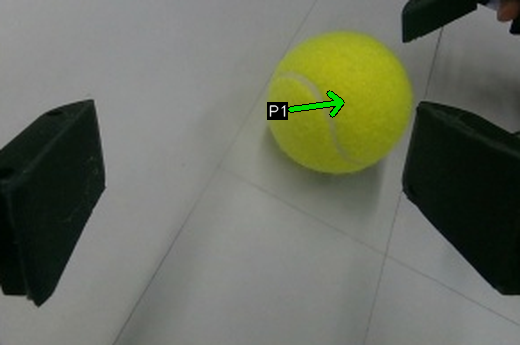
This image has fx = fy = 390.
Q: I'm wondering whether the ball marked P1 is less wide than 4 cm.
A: no
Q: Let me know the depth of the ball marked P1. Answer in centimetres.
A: Along the camera's viewing axis, the ball marked P1 is 15.5 cm out.
